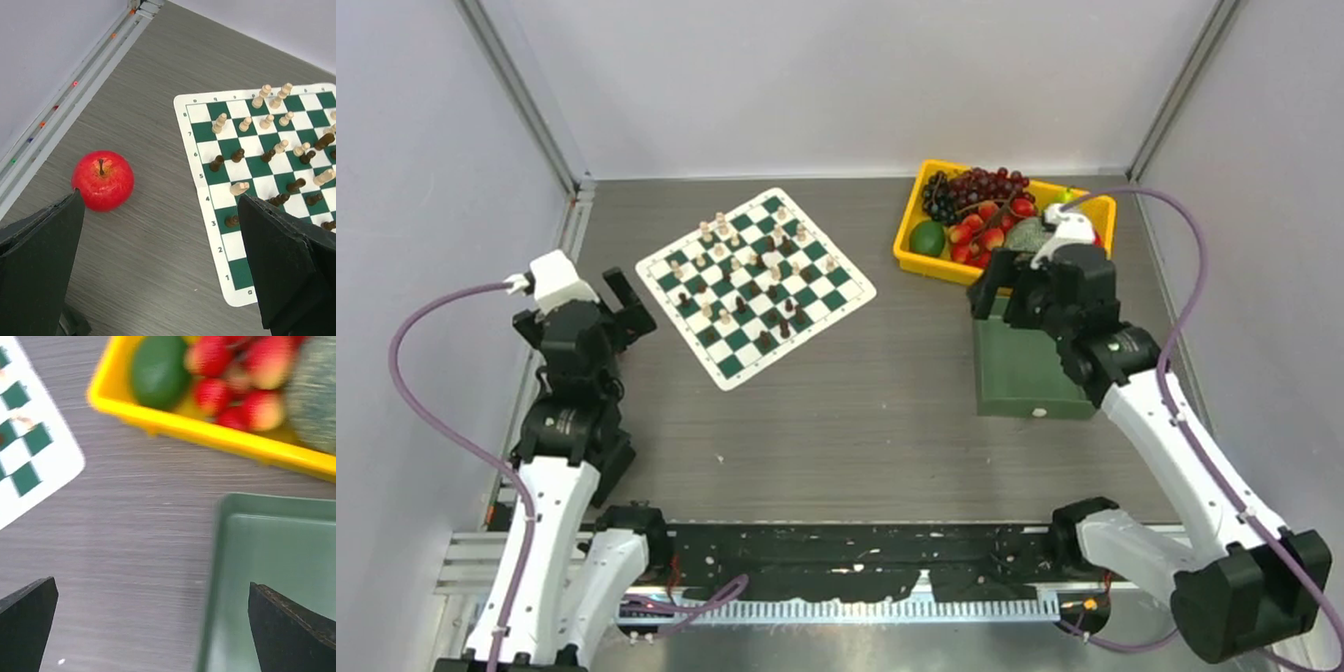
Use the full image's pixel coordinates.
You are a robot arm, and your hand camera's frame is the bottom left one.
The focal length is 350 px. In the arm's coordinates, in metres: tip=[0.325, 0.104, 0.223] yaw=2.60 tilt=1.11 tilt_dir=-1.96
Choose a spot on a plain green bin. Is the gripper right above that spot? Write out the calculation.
Plain green bin: pixel (324, 593)
Going straight down, the gripper lands at: (214, 610)
Offset right in the picture ≈ 0.100 m
Offset up in the picture ≈ 0.015 m
Picture right, in the arm's axes = (cos(yaw), sin(yaw)) = (cos(2.60), sin(2.60)) = (-0.857, 0.516)
Picture up, in the arm's axes = (-sin(yaw), cos(yaw)) = (-0.516, -0.857)
Move = offset right · picture right + offset up · picture up = 0.100 · (-0.857, 0.516) + 0.015 · (-0.516, -0.857) = (-0.093, 0.039) m
Target = tip + move = (0.325, 0.104) + (-0.093, 0.039) = (0.232, 0.143) m
Length of the move = √((-0.093)² + 0.039²) = 0.101 m
Lined up (within 0.02 m)? 0.101 ≥ 0.02, so no
